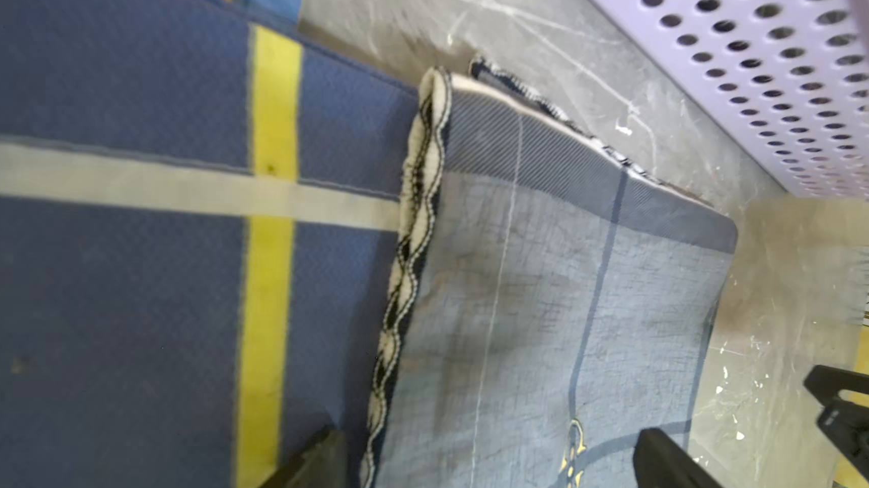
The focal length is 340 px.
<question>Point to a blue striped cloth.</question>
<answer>(128,302)</answer>
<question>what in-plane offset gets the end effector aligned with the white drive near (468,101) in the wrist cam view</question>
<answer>No white drive in view, so I can't say.</answer>
